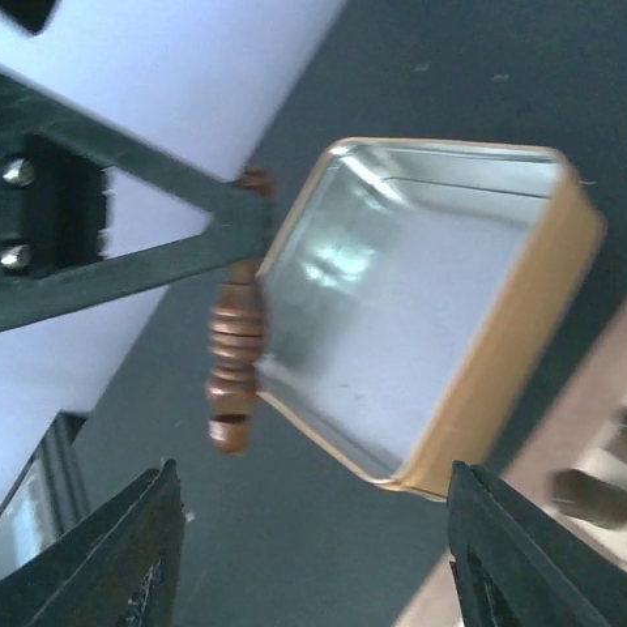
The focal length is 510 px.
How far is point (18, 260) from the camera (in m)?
0.13
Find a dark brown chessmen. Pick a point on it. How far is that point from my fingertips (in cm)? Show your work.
Where the fingertips would meet: at (315, 493), depth ≈ 9.6 cm
Dark brown chessmen: at (583, 497), depth ≈ 16.3 cm
Ahead = object depth - fingertip depth = 16.3 - 9.6 = 6.7 cm
Right of the fingertips ≈ 8.8 cm
Down from the fingertips ≈ 2.5 cm
Straight-line distance = √(ahead² + right² + down²) = √(6.7² + 8.8² + 2.5²) = 11.3 cm
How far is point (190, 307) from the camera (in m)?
0.54
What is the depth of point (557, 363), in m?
0.26
